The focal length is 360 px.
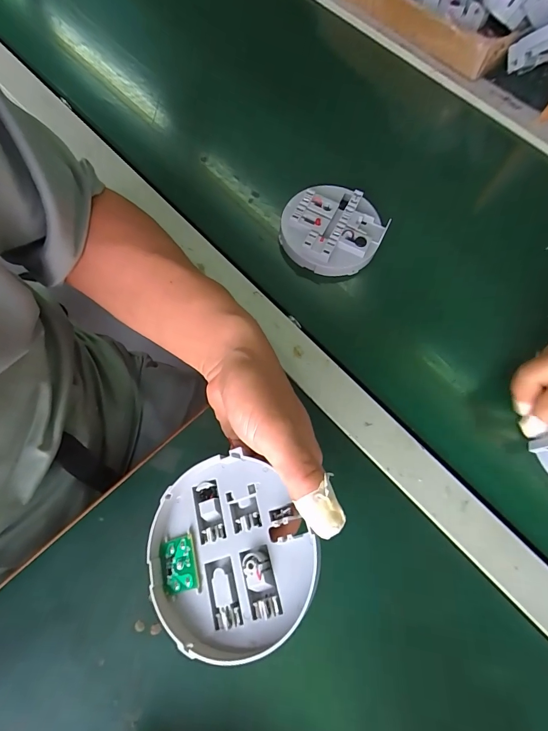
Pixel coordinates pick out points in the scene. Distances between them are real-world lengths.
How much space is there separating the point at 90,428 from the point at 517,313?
64.4 centimetres

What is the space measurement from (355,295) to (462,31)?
0.376 m

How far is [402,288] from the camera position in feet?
2.067

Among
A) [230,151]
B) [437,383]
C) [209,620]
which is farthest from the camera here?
[230,151]

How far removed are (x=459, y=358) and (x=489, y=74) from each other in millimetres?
429

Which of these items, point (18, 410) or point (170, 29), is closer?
point (18, 410)

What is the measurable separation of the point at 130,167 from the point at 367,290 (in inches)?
17.07

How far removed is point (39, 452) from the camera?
31.1 centimetres

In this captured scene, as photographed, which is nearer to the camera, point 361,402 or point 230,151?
point 361,402

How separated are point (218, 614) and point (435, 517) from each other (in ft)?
0.592

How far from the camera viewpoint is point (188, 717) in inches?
9.54

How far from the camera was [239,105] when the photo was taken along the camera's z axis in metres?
1.064

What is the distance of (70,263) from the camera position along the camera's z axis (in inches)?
11.07

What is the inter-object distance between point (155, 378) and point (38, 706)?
0.313 m

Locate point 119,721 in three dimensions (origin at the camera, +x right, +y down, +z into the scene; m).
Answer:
(-0.101, 0.233, 0.235)

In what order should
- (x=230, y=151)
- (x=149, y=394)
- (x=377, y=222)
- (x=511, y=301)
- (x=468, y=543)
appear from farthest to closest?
(x=230, y=151) > (x=511, y=301) > (x=149, y=394) > (x=377, y=222) > (x=468, y=543)

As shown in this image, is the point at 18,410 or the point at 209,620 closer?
the point at 209,620

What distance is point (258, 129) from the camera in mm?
1063

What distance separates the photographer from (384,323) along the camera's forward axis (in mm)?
687

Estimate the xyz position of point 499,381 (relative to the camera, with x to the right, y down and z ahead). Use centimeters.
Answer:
(41.3, 3.0, 65.5)

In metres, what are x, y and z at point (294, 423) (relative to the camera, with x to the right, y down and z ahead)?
(0.012, 0.034, 0.208)

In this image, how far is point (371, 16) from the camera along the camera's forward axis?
510mm

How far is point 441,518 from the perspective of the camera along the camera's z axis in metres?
0.284
